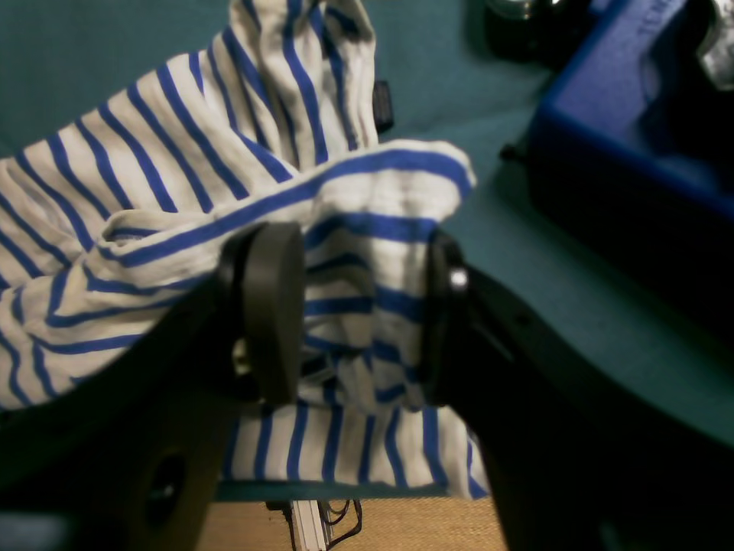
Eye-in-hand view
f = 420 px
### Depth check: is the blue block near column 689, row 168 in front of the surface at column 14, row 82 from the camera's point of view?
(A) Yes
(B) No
(A)

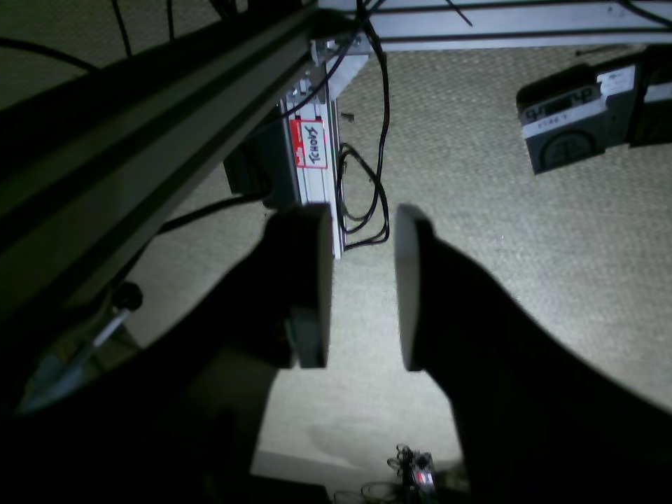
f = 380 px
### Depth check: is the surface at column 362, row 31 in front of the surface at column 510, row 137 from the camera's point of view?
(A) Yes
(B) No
(A)

